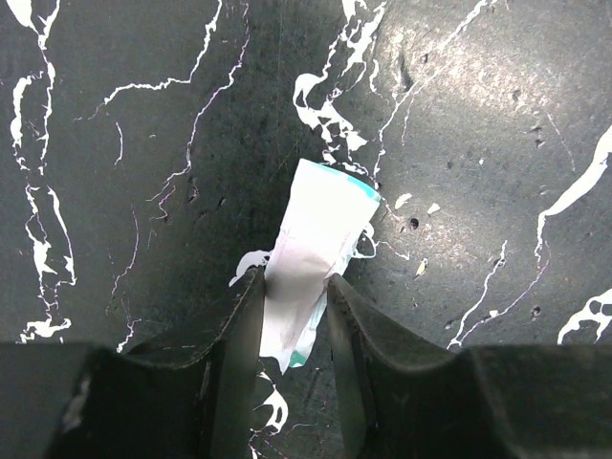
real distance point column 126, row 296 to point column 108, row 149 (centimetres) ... 6
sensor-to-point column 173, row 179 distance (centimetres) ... 14
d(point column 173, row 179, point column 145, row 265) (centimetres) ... 4
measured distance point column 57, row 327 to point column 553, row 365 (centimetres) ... 20
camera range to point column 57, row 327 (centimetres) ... 17
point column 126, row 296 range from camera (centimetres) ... 16
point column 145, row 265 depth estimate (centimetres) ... 16
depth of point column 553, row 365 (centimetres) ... 3
